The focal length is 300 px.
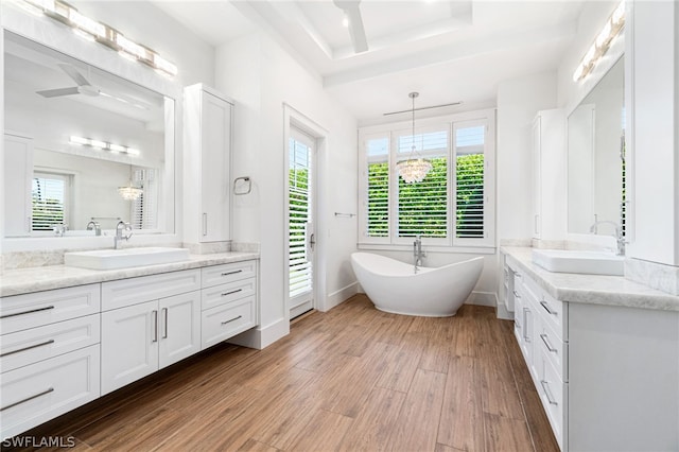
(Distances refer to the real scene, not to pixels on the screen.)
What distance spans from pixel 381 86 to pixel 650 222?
3.07 meters

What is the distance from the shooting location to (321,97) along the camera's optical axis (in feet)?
12.5

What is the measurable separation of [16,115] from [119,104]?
0.63 meters

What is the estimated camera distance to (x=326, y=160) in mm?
3875

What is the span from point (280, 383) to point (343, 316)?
161cm

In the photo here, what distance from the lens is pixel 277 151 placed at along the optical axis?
2973mm

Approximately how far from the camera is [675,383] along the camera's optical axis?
1.19 meters

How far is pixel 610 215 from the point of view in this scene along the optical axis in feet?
7.08

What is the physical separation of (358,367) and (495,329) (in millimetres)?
1739

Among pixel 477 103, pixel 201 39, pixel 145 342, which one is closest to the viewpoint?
pixel 145 342

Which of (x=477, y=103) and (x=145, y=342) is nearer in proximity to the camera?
(x=145, y=342)

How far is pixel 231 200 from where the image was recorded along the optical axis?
287 centimetres

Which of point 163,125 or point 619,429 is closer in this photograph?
point 619,429

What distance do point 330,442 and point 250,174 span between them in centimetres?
214

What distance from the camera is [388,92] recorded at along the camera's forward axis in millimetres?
3930

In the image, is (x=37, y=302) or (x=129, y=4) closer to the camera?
(x=37, y=302)

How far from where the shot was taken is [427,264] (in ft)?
14.9

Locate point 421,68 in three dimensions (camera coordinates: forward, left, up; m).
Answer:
(3.30, -0.90, 1.73)

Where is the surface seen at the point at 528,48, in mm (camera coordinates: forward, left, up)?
(2957, -1867, 1752)

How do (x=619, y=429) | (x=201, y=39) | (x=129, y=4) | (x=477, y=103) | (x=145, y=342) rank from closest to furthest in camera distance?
(x=619, y=429) < (x=145, y=342) < (x=129, y=4) < (x=201, y=39) < (x=477, y=103)

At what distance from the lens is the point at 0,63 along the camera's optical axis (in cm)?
166

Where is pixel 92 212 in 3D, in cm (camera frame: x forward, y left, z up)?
(213, 175, 9)

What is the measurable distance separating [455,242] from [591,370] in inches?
125
